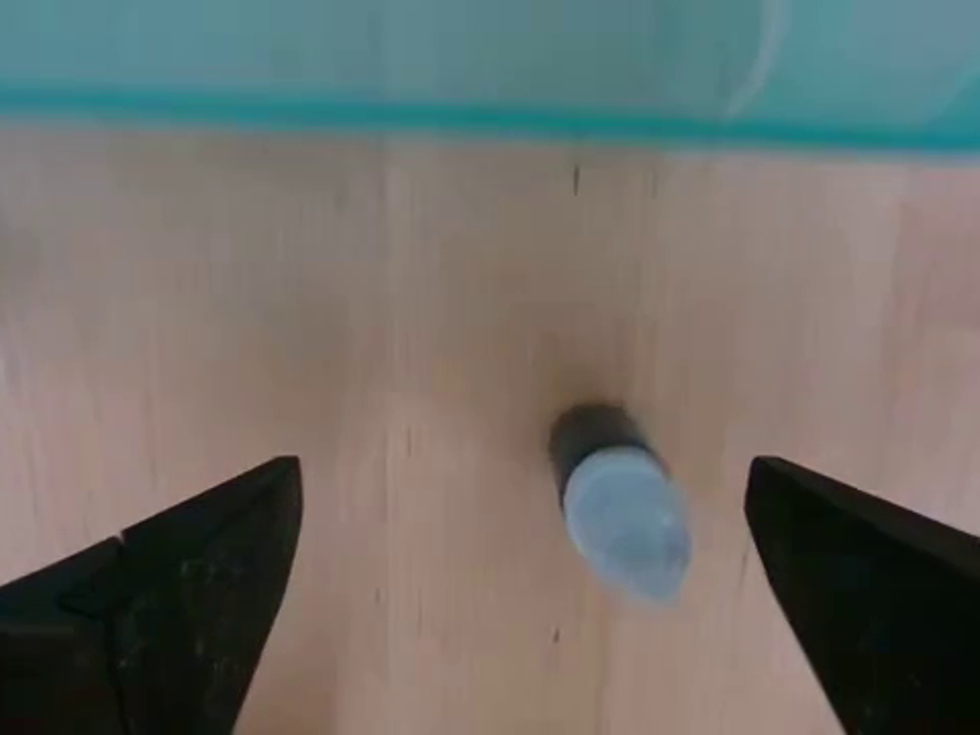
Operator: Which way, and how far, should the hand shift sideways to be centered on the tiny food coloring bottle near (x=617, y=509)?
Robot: right by 1.1cm
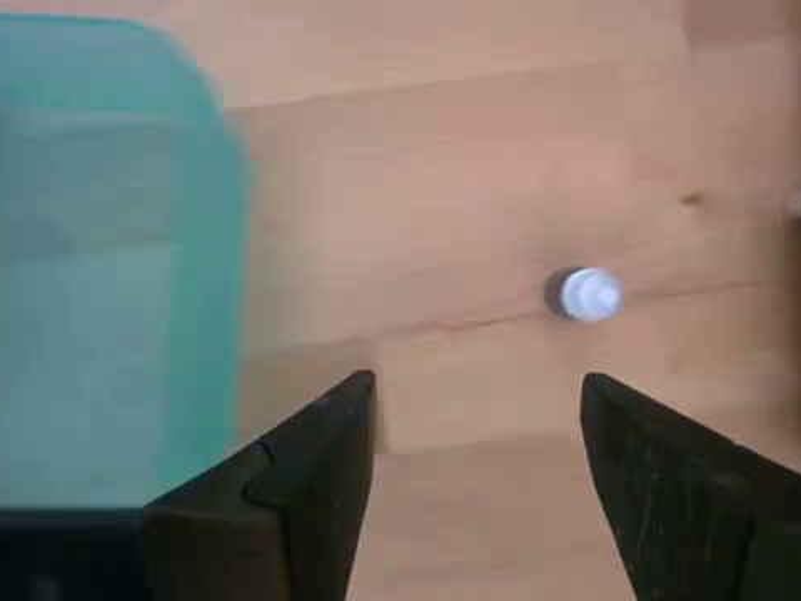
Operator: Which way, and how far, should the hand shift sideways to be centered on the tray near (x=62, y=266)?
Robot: left by 15.7cm
